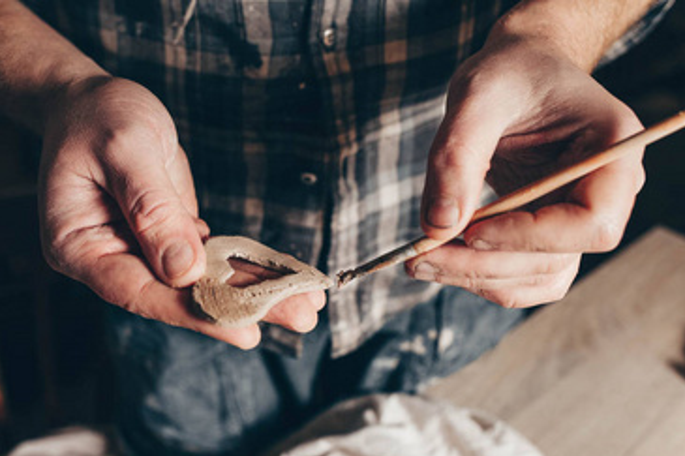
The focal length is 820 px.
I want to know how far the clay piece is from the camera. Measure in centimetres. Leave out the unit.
47.0
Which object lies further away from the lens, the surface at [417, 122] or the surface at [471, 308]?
surface at [471, 308]
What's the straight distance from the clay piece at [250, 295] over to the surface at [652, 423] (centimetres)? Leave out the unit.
29.9
